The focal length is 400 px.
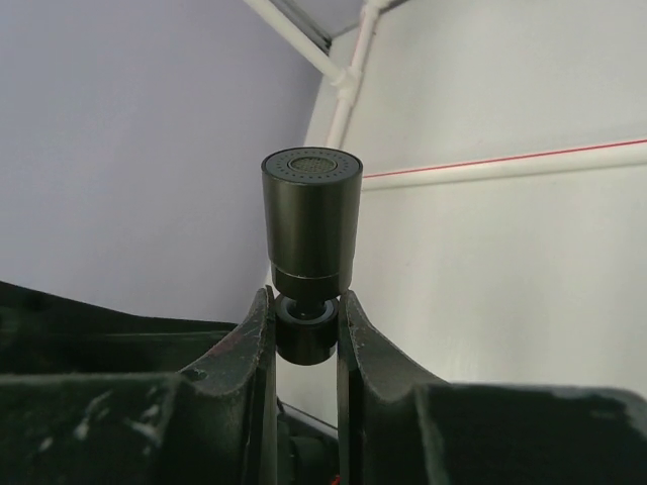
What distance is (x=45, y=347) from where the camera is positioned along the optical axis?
0.13 meters

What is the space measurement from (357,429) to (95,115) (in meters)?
0.66

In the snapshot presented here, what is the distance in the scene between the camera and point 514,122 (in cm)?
47.0

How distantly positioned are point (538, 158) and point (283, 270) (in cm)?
39.3

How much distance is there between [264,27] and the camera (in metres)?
0.79

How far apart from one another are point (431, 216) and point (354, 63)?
362mm

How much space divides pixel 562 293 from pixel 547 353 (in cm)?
5.8

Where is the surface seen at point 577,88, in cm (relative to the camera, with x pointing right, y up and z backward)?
(27.9, 17.3, -42.9)

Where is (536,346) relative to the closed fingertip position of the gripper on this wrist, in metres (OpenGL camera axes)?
(0.205, -0.075, -0.223)

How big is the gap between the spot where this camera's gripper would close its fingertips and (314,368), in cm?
43.9

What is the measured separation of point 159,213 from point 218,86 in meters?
0.26

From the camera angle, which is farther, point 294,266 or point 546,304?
point 546,304

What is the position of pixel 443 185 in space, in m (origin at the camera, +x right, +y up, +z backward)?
(0.154, 0.078, -0.509)

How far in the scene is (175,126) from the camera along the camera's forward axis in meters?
0.67

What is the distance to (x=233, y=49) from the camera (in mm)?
744

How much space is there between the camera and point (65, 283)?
56.8 centimetres

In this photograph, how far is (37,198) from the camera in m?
0.54

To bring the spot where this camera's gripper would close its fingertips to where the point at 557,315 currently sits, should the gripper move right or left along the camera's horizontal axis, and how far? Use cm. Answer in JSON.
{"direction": "right", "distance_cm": 22.3}

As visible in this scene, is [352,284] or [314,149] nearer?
[314,149]

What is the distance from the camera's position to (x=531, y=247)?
1.329 feet

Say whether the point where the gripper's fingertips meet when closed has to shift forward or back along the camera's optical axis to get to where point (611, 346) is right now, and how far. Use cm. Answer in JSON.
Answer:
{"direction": "forward", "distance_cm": 18.3}

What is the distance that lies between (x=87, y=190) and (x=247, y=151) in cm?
29.2

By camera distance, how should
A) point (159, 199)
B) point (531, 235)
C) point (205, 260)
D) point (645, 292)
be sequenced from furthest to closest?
point (205, 260) > point (159, 199) > point (531, 235) > point (645, 292)

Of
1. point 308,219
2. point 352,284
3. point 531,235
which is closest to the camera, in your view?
point 308,219

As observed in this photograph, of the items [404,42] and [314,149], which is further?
[404,42]

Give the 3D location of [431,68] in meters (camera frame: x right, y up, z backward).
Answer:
(0.164, 0.271, -0.600)

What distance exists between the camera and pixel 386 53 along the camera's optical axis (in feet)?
2.26
